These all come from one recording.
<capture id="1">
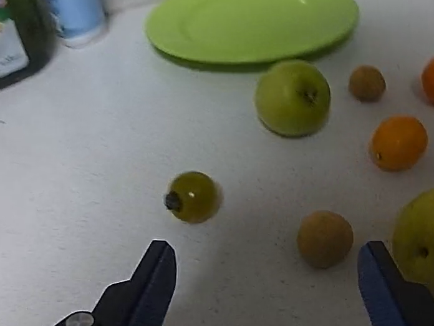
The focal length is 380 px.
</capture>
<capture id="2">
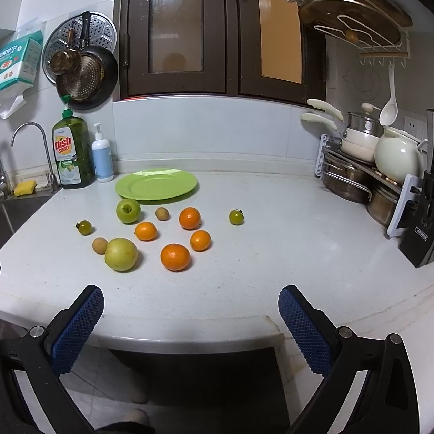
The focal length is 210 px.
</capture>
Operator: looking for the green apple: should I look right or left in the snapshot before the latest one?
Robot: Right
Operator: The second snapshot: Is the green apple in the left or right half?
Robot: Left
